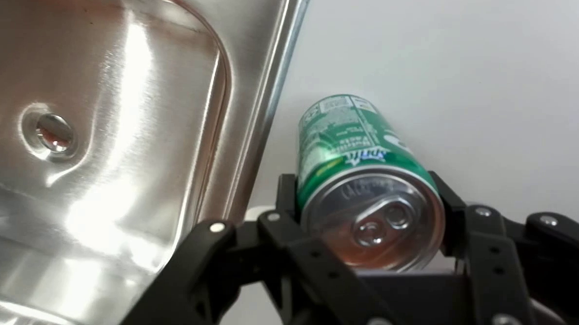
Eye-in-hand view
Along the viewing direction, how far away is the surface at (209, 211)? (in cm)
about 27.0cm

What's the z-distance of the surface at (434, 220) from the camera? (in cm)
about 13.0cm

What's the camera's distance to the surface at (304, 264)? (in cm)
about 9.2cm

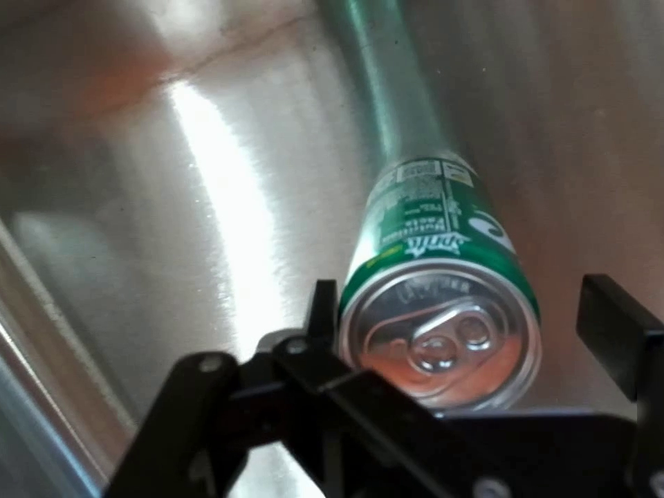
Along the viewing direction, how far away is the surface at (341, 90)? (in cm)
about 20.3cm

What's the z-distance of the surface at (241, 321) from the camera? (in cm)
about 24.6cm

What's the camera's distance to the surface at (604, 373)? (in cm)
about 22.7cm

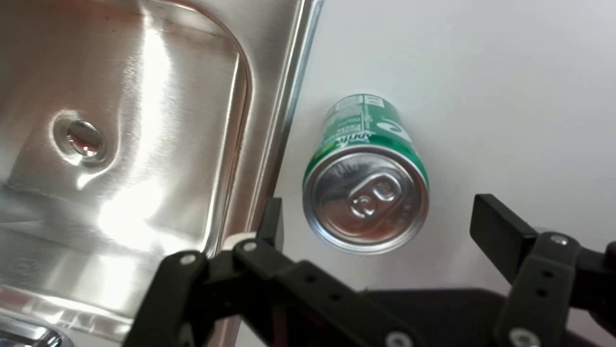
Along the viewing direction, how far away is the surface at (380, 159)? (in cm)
about 15.5cm

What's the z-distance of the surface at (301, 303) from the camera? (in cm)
about 8.5cm

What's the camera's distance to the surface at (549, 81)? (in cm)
about 22.6cm

